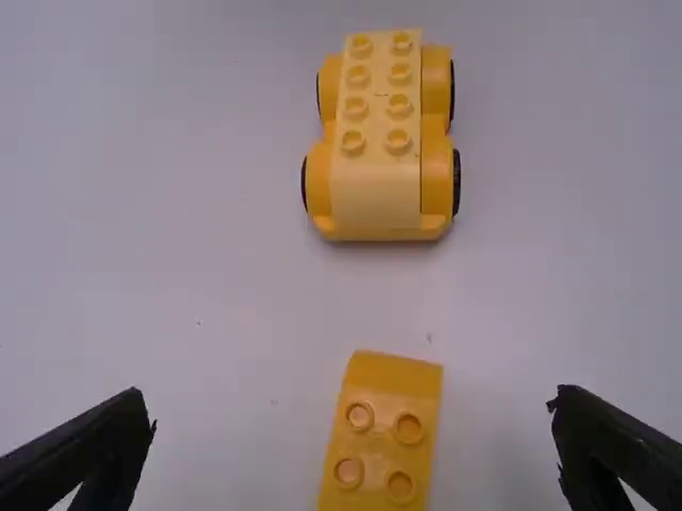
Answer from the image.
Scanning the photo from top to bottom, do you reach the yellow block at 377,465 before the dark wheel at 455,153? no
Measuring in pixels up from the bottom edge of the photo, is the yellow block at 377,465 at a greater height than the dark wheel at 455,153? no
